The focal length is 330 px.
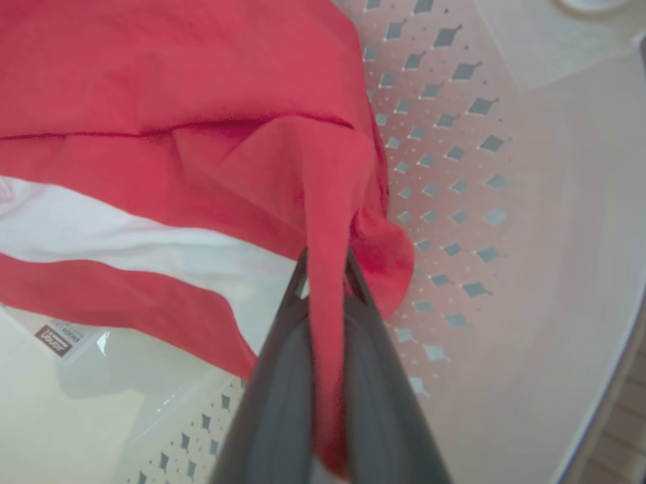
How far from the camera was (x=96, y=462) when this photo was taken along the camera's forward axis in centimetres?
15.6

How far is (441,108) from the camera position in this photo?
0.12 m

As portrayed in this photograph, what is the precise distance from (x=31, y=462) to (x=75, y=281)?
0.09m

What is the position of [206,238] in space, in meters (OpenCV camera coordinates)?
(-0.047, -0.002, 0.134)

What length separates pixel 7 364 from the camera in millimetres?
158

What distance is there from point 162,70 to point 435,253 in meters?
0.13

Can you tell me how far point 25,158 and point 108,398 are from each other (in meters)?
0.12

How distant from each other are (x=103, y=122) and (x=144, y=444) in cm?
14.8

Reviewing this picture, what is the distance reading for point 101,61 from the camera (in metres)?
0.13

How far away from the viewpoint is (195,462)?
0.14 meters

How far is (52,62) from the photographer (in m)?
0.14

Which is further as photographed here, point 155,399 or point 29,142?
point 155,399

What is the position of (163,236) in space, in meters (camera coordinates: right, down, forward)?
(-0.064, -0.002, 0.135)

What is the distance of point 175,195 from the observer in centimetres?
13.4

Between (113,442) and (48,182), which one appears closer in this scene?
(48,182)

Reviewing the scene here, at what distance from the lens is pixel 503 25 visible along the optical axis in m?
0.09

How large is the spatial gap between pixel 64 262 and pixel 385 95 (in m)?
0.15

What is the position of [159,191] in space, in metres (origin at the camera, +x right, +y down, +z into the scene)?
(-0.066, -0.020, 0.135)

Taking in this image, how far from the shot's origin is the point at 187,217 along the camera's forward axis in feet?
0.44

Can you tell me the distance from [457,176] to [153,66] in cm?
12.4

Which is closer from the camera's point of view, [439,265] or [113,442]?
[439,265]
